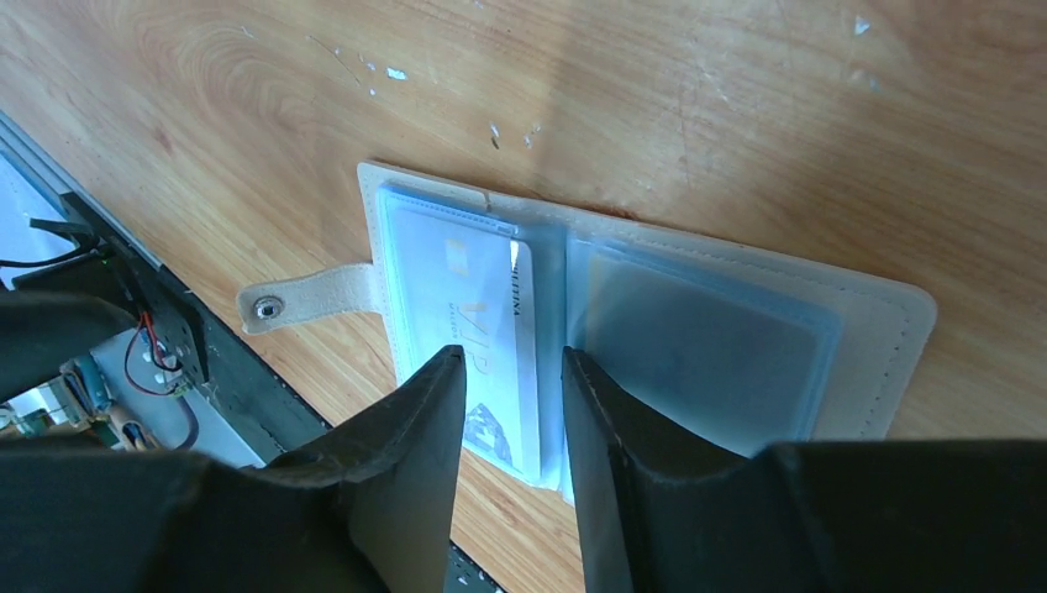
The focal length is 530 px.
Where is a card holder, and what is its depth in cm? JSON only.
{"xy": [801, 320], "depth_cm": 10.7}
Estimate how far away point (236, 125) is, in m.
0.22
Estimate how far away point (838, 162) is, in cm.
9.4
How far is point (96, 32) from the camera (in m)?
0.27
